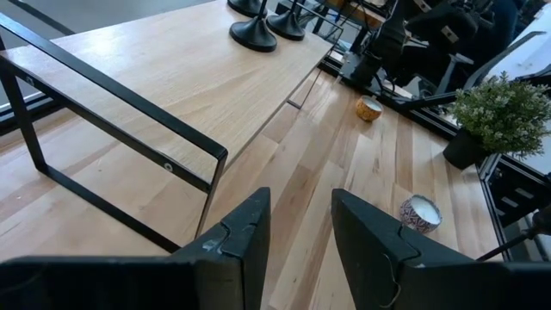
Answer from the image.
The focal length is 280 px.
In the wrist view, how should the gripper be shifted to sit in line with the candle stick holder at <250, 33>?
Answer: left 1.9 inches, up 3.4 inches
how far forward must the claw go to be level with the candle stick holder at <250, 33>
Answer: 12.5 inches
